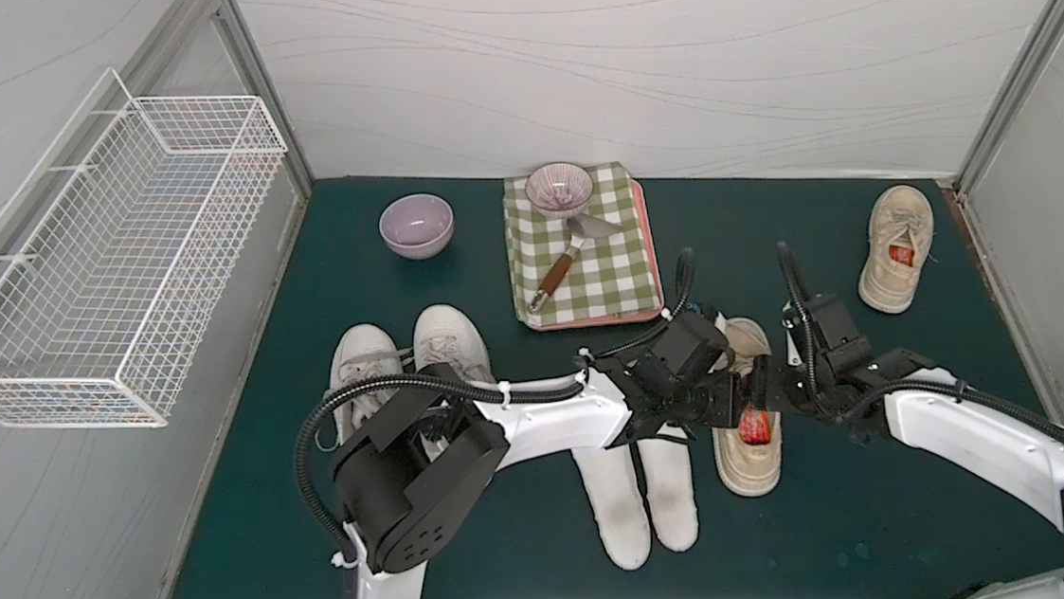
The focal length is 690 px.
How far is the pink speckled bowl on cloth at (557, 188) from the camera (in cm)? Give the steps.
Endpoints: (522, 188), (592, 188)
True size ≈ 11.9 cm
Size in the image = 592 − 522 = 70 px
Depth = focal length × true size / size in the image = 690 × 11.9 / 70 = 117.3 cm
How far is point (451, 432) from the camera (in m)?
0.537
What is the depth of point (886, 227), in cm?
109.8
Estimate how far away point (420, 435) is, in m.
0.552
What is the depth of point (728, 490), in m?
0.881
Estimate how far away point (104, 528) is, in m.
0.768
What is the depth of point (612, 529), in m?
0.861
